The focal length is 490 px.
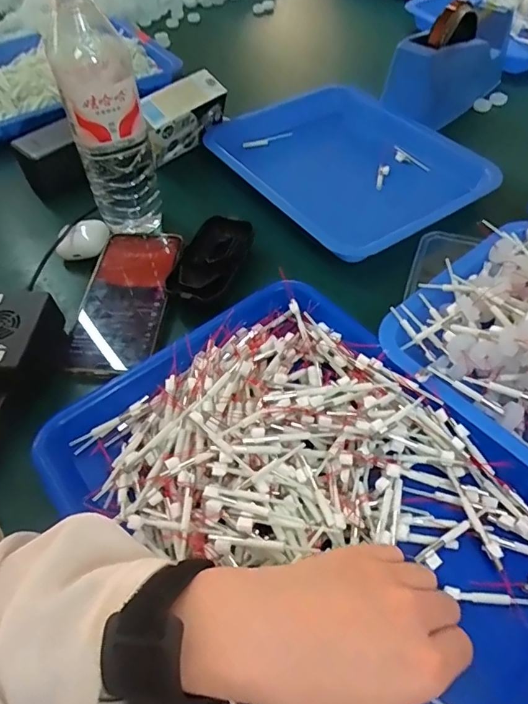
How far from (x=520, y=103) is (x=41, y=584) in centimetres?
75.3

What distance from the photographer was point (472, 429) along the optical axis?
1.091 ft

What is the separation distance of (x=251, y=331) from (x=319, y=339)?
5.7cm

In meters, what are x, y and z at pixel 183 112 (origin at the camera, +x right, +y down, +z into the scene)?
(-0.092, -0.272, 0.556)

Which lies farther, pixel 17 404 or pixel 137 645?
pixel 17 404

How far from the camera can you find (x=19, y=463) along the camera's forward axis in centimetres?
34.8

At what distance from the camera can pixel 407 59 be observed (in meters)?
0.560

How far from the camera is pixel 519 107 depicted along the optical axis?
646mm

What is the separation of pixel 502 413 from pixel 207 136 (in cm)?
45.4

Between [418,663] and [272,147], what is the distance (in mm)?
562

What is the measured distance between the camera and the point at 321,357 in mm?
394

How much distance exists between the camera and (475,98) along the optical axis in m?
0.639

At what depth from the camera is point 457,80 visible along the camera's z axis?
59.3 cm

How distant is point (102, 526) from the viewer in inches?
10.40

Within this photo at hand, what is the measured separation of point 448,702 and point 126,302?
362mm

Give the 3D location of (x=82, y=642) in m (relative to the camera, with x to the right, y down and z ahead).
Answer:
(-0.078, 0.126, 0.215)

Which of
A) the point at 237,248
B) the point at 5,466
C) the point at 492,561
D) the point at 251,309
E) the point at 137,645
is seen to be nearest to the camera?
the point at 137,645

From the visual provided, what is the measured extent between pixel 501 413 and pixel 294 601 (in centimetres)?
20.3

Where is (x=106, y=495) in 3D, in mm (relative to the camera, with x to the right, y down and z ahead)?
(-104, 95, 328)

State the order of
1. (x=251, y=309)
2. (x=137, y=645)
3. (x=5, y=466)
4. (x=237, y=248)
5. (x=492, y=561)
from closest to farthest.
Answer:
(x=137, y=645)
(x=492, y=561)
(x=5, y=466)
(x=251, y=309)
(x=237, y=248)

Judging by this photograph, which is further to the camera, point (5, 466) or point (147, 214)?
point (147, 214)

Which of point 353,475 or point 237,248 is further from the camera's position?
point 237,248

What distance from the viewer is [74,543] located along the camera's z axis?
0.253 metres
